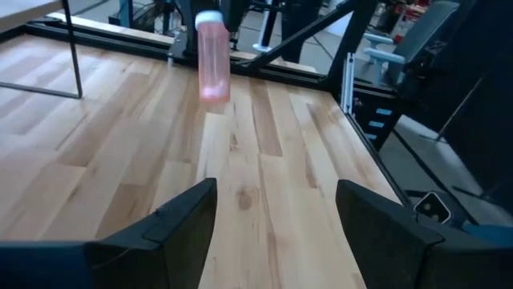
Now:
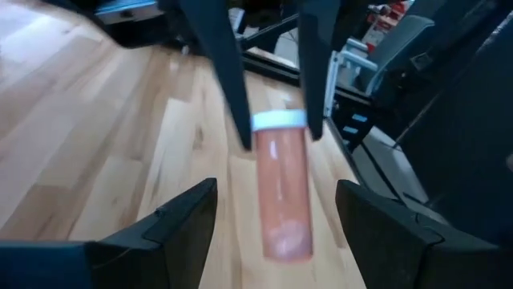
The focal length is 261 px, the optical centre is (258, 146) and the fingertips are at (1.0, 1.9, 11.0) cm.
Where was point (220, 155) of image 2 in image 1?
[252, 154]
